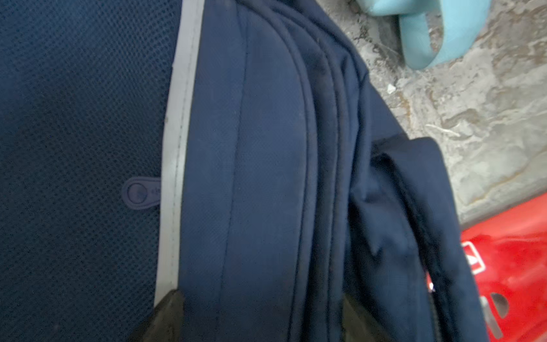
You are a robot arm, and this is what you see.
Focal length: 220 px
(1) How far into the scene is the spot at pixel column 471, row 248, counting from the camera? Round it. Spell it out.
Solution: fifteen centimetres
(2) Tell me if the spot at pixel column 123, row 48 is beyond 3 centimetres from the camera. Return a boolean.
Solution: true
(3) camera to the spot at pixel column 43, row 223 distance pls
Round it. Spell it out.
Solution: eight centimetres
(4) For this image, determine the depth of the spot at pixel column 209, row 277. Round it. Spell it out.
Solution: nine centimetres
